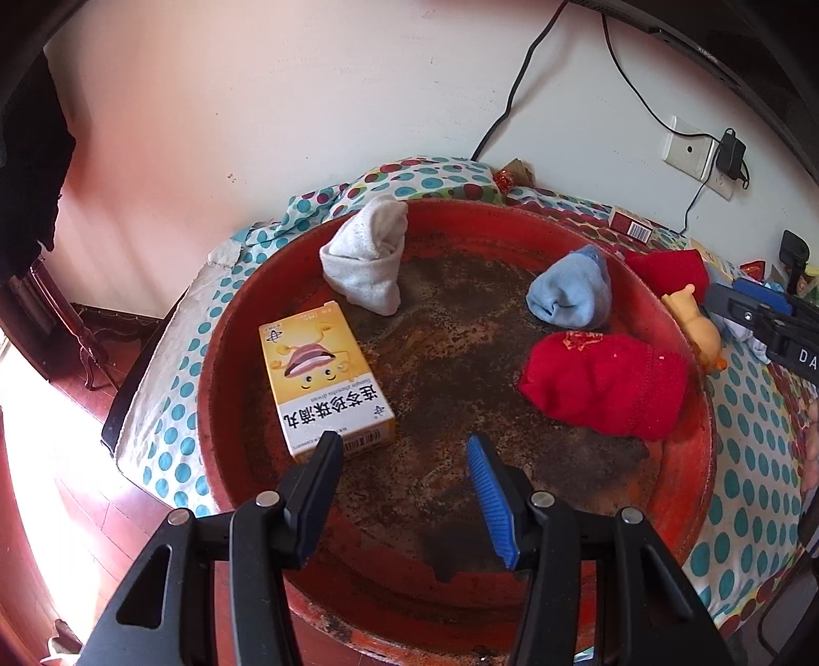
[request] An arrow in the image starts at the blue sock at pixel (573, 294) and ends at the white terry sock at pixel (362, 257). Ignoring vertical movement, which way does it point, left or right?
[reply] left
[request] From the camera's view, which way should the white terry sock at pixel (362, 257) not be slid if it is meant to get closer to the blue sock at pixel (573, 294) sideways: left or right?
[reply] left
